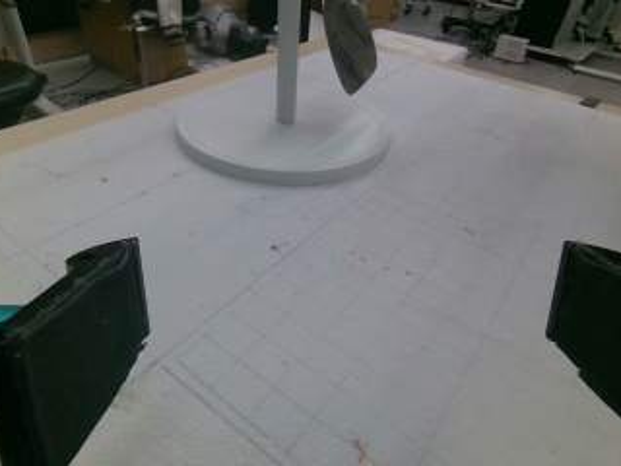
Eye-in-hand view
1. What distance is the spot at pixel [249, 393] from the camera at (cm)?
20.1
2. Between the spatula seen at [350, 45] and the spot at pixel [179, 65], what's closest to the camera?
spatula seen at [350, 45]
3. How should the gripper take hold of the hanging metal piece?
Close gently on its flat faces and move slowly so that it doesn't swing into the post.
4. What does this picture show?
Two dark gripper fingers are open over a white table marked with faint grid lines, with a round white base and upright post on it, a shiny metal piece hanging beside the post, and a cluttered room behind.
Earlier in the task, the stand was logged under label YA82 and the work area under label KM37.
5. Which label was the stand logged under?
The stand was logged under label YA82.
6. distance from the spot at pixel [493, 32] to the spatula seen at [350, 45] (cm)?
342.6
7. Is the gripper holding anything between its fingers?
No, it's empty.
